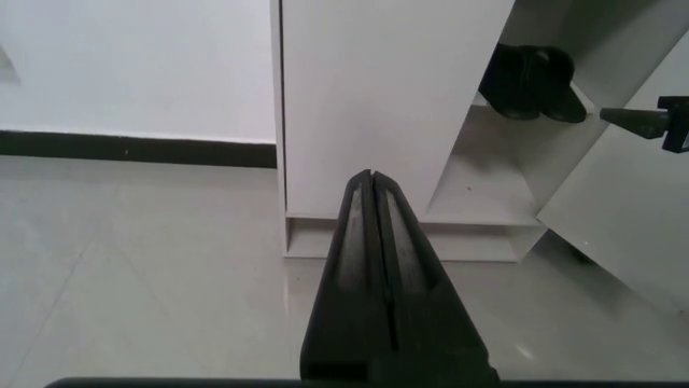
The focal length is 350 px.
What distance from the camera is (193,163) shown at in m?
0.89

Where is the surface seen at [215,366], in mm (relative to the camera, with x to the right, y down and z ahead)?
(-219, 299, 608)

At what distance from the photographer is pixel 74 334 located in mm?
619

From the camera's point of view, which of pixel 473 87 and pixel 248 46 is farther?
pixel 248 46

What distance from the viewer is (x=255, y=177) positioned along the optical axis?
879 millimetres

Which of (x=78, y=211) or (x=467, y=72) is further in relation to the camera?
(x=78, y=211)

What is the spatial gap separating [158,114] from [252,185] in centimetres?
26.7

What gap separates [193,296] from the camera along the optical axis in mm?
685

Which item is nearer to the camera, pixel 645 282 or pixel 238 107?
pixel 645 282

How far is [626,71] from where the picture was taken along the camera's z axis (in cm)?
53.1

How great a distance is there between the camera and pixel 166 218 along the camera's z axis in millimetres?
788

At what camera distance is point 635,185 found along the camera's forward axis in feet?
1.79

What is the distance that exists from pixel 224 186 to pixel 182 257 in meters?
0.20

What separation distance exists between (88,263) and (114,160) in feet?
0.94

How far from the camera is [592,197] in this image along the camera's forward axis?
60.6 cm

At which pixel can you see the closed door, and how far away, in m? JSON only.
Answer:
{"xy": [378, 97], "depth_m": 0.477}

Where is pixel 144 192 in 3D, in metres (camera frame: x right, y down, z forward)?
(-0.465, -0.013, 0.824)

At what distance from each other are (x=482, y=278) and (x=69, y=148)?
1.03m
